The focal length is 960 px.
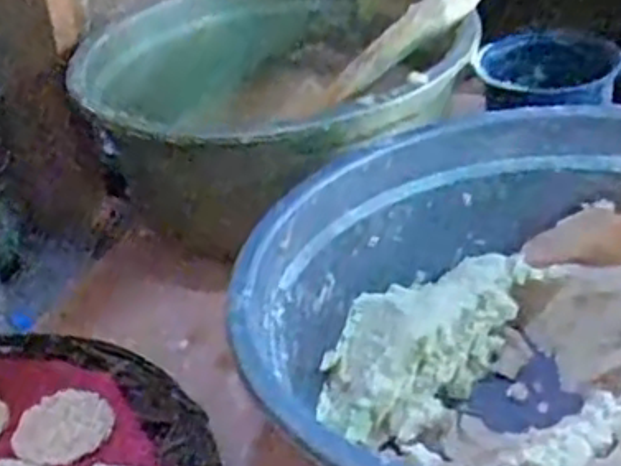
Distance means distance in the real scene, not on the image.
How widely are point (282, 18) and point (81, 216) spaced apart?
36.0 cm

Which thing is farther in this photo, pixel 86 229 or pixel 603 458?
pixel 86 229

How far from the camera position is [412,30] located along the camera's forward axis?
0.985 metres

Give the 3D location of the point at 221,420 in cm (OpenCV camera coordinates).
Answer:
(-7.0, 14.8, 75.6)

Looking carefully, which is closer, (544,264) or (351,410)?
(351,410)

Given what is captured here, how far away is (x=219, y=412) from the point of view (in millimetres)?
764

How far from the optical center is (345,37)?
1.207 metres

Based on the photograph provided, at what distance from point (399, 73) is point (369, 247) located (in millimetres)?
315

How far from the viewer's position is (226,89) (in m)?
1.206

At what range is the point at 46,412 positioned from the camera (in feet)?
2.522

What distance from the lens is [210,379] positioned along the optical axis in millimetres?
807

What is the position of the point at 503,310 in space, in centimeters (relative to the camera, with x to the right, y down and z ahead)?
(15.4, 6.2, 78.6)

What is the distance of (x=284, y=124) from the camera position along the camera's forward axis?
2.742 ft

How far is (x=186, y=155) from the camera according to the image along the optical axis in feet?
2.888

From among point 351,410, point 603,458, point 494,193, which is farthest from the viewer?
point 494,193

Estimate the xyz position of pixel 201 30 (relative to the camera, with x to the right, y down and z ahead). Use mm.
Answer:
(-136, -254, 1187)

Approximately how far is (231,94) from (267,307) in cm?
59.3

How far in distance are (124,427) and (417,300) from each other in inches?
10.04

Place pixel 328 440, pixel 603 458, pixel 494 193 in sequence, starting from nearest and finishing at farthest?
1. pixel 328 440
2. pixel 603 458
3. pixel 494 193

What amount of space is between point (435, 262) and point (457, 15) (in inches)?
12.08

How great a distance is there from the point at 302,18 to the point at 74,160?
33.9 centimetres

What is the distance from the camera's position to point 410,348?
74.5 centimetres

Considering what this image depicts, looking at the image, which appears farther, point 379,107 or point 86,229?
point 86,229
